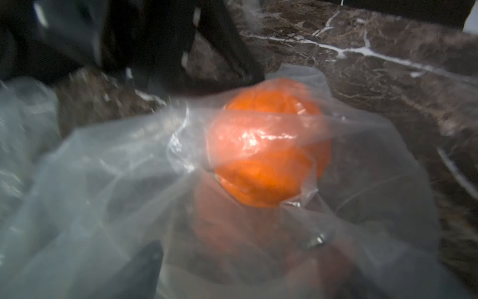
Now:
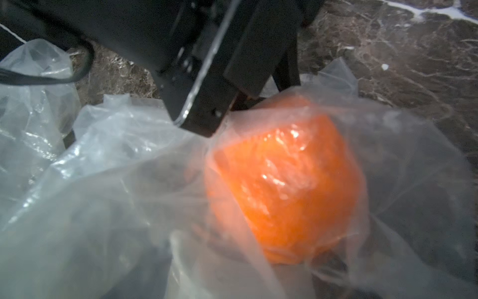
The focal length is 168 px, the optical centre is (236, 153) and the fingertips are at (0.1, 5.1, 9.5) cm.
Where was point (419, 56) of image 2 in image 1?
[343, 83]
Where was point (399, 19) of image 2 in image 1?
[327, 56]
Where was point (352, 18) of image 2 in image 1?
[293, 56]
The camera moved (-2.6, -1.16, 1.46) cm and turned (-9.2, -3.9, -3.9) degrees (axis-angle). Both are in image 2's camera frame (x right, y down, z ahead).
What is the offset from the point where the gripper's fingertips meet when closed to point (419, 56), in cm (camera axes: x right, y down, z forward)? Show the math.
Match in image 1: (343, 83)
Lens distortion: small
Corrected for the turn = (343, 83) rotated by (9.2, 3.9, 3.9) degrees = (376, 53)
Disparity in x = 376 − 419 = -43 px
Pixels from centre = 376 − 236 = 140 px
Depth = (focal length × move right − pixels from centre × move ahead) ÷ disparity = (168 × (-2.6) − 140 × 1.46) ÷ (-43) = (-436.8 − 204.4) ÷ (-43) = -641.2 ÷ (-43) = 14.9 cm
Right of the camera ≈ 16.3 cm
Down from the camera ≈ -8.1 cm
From the fingertips = (right, down, depth) − fingertips = (16.3, -8.1, 14.9) − (0.1, 5.1, 9.5) = (16.2, -13.2, 5.4) cm
Would the fingertips close on that exact spot? no
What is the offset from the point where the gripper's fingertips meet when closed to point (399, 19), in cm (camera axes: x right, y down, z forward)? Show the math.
Match in image 1: (327, 56)
Lens distortion: small
Corrected for the turn = (327, 56) rotated by (9.2, 3.9, 3.9) degrees = (363, 19)
Disparity in x = 363 − 399 = -36 px
Pixels from centre = 363 − 236 = 127 px
Depth = (focal length × move right − pixels from centre × move ahead) ÷ disparity = (168 × (-2.6) − 127 × 1.46) ÷ (-36) = (-436.8 − 185.42) ÷ (-36) = -622.22 ÷ (-36) = 17.3 cm
Right of the camera ≈ 16.8 cm
Down from the camera ≈ -12.9 cm
From the fingertips = (right, down, depth) − fingertips = (16.8, -12.9, 17.3) − (0.1, 5.1, 9.5) = (16.7, -18.0, 7.8) cm
Would the fingertips close on that exact spot? no
